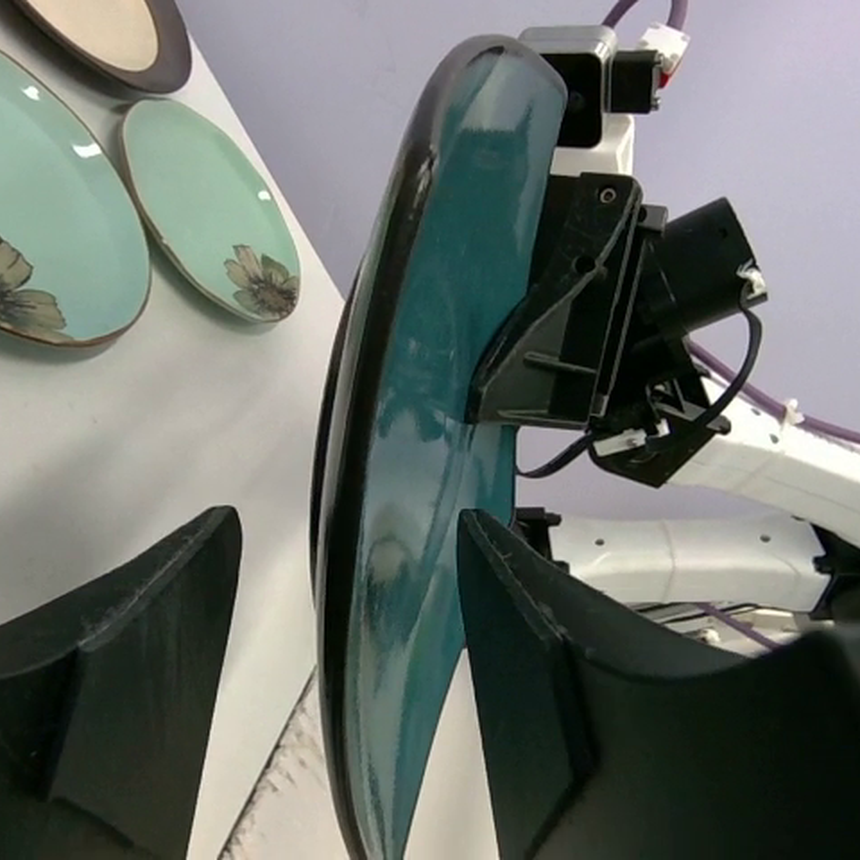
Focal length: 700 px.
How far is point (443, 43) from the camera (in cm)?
68.0
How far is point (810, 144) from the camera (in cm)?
61.2
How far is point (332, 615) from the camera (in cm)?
10.9
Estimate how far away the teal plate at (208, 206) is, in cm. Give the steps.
Real size ≈ 19.2 cm
Edges: (144, 102), (278, 320)
Size in the image = √((278 - 144)² + (320 - 102)²) = 256 px
Distance from the camera = focal length · real size / size in the image = 700 · 19.2 / 256 = 52.5 cm
